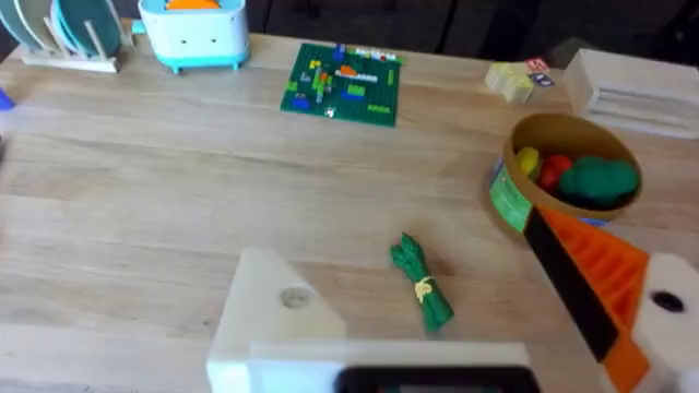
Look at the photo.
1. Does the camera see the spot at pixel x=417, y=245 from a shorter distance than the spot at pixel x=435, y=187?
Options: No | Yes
Yes
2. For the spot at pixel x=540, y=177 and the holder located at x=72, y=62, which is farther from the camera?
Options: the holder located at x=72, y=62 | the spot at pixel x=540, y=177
the holder located at x=72, y=62
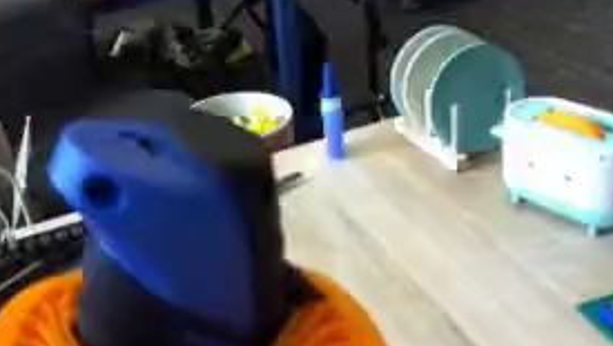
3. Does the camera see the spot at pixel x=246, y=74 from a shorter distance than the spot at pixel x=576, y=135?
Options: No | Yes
No
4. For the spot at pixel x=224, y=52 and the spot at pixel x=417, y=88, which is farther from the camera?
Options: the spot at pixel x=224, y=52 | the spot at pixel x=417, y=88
the spot at pixel x=224, y=52
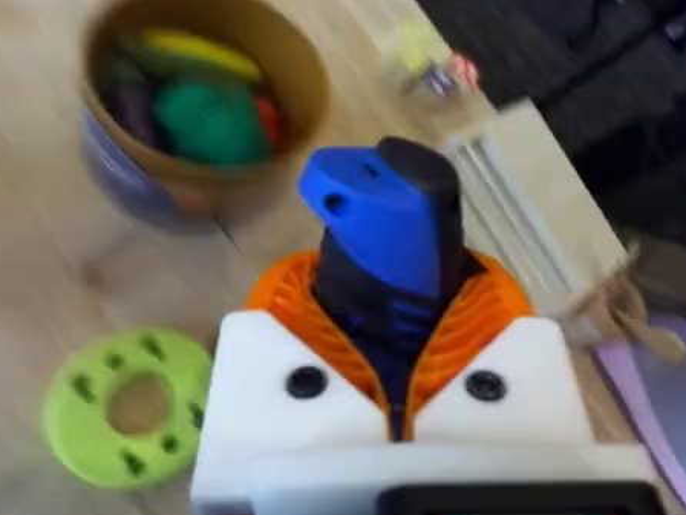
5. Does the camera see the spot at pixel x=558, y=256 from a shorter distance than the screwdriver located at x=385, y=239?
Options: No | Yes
No
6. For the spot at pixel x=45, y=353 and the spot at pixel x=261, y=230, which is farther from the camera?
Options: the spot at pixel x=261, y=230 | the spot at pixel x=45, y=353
the spot at pixel x=261, y=230
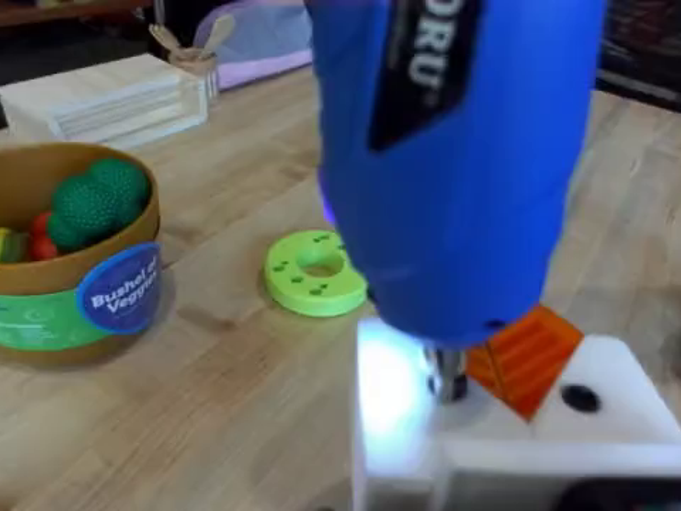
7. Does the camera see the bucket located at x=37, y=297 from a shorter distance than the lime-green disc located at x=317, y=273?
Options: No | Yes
Yes
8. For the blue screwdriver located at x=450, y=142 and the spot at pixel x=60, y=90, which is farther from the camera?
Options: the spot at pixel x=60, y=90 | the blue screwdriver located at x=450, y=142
the spot at pixel x=60, y=90
